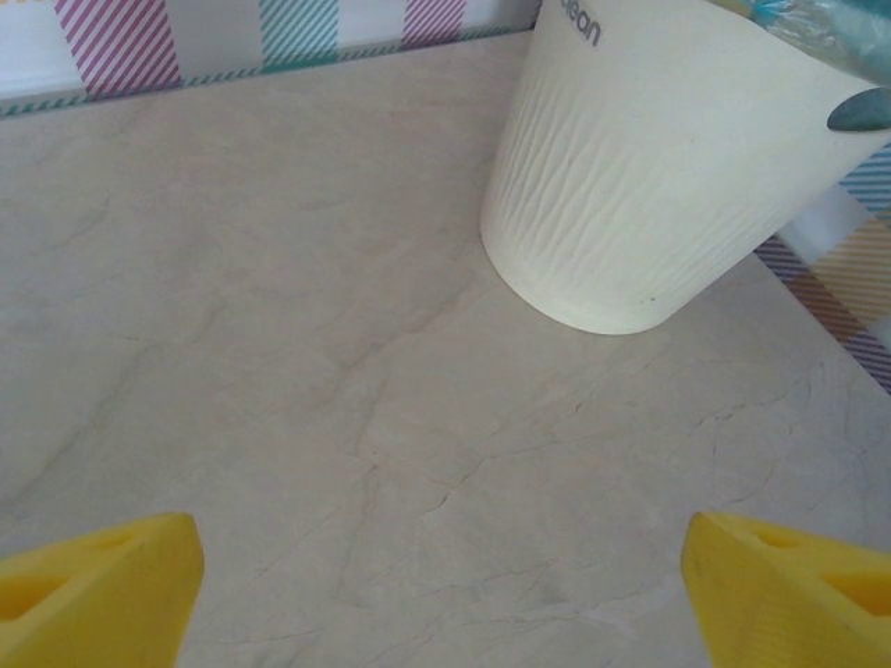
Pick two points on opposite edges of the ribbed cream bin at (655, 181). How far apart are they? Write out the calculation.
Actual size ≈ 20.7 cm
Opposite edges: (506, 124), (797, 213)
Apparent size = √((797 - 506)² + (213 - 124)²) = 304 px
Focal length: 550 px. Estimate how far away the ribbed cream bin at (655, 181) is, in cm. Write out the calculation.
Distance = focal length · actual size / apparent size = 550 · 20.7 / 304 = 37.5 cm
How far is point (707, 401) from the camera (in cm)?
48.1
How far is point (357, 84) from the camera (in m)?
0.597
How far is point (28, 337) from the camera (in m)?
0.381
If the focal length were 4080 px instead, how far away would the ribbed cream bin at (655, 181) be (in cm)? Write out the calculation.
Distance = focal length · actual size / apparent size = 4080 · 20.7 / 304 = 277.8 cm
